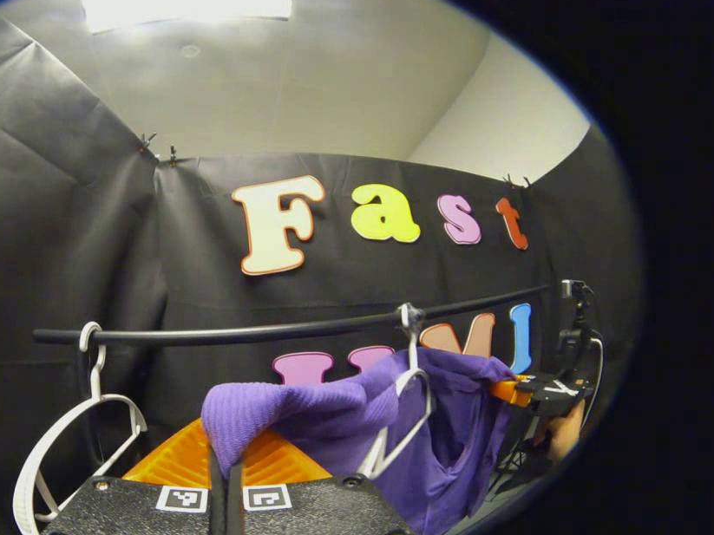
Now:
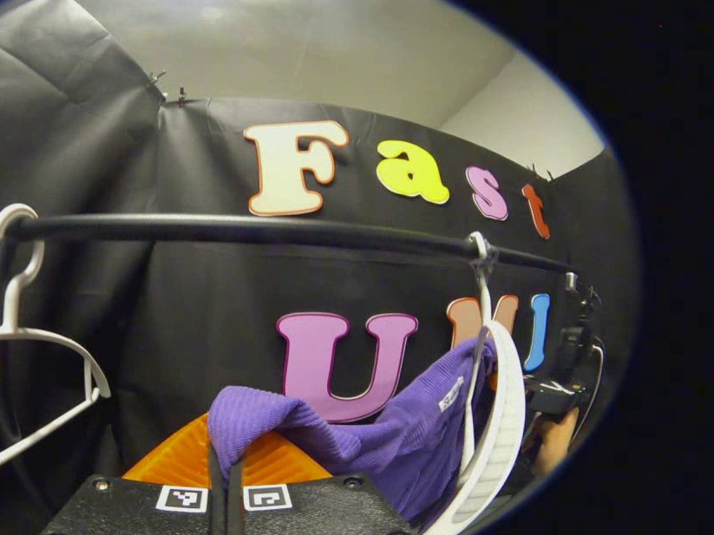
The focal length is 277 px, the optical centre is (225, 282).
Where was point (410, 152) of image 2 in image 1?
[383, 194]
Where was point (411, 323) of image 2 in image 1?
[387, 353]
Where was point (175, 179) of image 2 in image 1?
[175, 245]
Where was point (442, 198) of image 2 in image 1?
[413, 236]
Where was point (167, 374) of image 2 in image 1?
[186, 411]
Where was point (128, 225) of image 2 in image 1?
[171, 339]
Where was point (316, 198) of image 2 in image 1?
[298, 255]
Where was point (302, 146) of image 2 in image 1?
[284, 205]
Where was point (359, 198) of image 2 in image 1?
[336, 247]
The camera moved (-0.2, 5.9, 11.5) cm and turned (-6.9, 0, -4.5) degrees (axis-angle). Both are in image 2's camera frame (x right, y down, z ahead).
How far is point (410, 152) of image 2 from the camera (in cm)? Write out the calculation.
In image 1: (383, 194)
Lens distortion: too large to triangulate
Estimated depth ≈ 56.2 cm
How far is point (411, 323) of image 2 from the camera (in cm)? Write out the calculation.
In image 1: (387, 353)
Lens distortion: too large to triangulate
Estimated depth ≈ 47.0 cm
